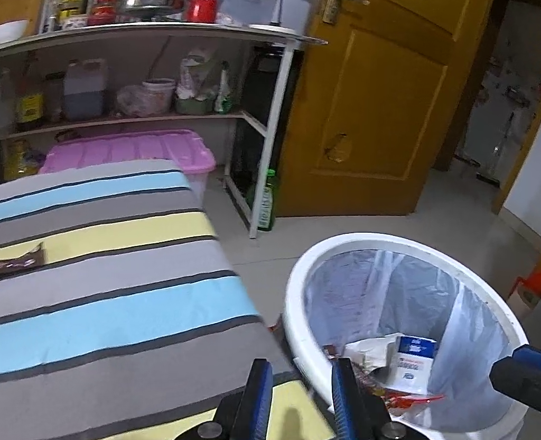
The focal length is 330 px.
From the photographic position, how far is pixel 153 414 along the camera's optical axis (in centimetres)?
14.7

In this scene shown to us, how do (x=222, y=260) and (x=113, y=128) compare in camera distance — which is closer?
(x=222, y=260)

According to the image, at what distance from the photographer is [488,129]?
2.707 metres

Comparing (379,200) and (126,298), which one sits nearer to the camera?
(126,298)

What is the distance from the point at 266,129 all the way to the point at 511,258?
1614 mm

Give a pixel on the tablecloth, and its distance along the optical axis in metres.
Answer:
(96, 314), 0.199 metres

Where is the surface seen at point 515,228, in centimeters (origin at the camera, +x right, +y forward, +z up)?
(184.6, 196.2, 2.8)

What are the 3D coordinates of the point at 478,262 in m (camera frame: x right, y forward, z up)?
(1.069, 1.418, -0.177)

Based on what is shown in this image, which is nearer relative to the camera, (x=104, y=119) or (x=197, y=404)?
(x=197, y=404)

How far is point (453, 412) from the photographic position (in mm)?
248

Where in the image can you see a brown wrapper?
(2, 266)

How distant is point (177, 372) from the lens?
0.572 feet

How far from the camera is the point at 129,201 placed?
1.089 ft

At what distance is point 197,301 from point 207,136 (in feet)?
4.110

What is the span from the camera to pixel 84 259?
244 millimetres

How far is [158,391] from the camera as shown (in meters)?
0.161

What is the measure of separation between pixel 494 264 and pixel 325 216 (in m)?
0.985

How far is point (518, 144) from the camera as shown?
8.915 feet

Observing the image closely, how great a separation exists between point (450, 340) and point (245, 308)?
247 millimetres
